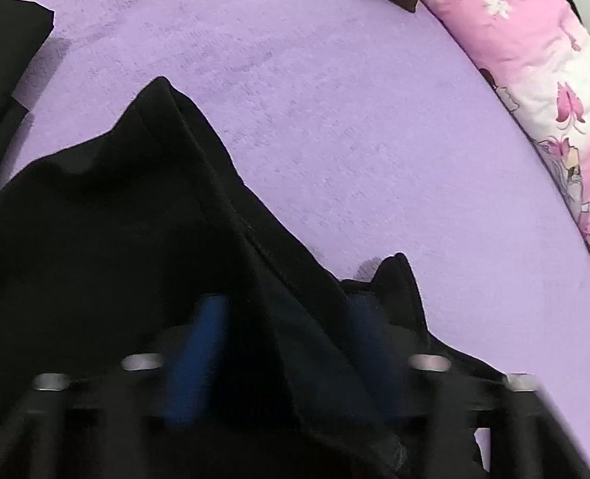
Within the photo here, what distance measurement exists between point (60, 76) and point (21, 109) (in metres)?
0.060

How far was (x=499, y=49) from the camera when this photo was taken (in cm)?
34.9

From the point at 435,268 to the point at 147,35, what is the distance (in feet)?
1.159

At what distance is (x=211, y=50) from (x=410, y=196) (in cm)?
23.5

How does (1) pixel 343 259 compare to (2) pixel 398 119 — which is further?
(2) pixel 398 119

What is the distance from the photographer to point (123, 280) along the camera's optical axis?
0.560 ft

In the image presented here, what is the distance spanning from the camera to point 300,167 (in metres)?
0.263

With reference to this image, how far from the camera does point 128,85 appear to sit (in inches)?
8.88

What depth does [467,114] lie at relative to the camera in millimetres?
350

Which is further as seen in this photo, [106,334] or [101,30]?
[101,30]

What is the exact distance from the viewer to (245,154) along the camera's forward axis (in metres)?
0.250

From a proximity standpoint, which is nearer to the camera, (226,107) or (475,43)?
(226,107)

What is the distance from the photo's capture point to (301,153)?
0.266 m

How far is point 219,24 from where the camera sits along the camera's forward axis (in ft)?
0.880

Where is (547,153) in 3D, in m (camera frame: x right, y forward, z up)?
(0.399, 0.379, 0.127)

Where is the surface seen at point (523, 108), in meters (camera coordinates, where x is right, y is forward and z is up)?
(0.348, 0.368, 0.191)

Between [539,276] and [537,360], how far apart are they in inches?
4.43
